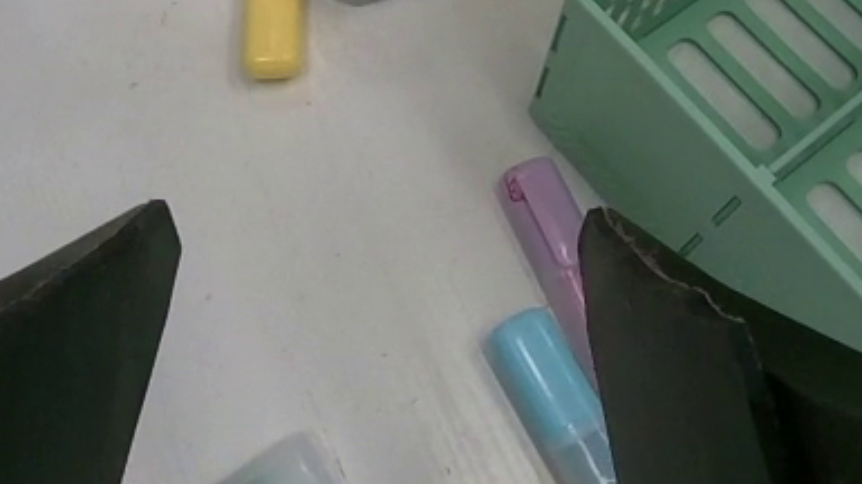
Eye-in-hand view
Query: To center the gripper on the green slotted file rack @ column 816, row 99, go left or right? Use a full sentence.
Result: Relative to the end effector, the green slotted file rack @ column 816, row 99 falls on the right.
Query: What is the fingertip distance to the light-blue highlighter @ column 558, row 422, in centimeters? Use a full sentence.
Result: The separation between the fingertips and the light-blue highlighter @ column 558, row 422 measures 17.1 cm.
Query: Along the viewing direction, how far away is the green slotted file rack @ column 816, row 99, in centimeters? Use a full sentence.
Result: Along the camera's viewing axis, the green slotted file rack @ column 816, row 99 is 36.1 cm out.
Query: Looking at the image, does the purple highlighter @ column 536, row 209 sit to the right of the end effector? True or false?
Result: True
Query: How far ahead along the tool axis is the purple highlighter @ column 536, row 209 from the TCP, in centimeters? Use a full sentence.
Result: In the pointing direction, the distance still to close between the jaws and the purple highlighter @ column 536, row 209 is 10.0 cm.
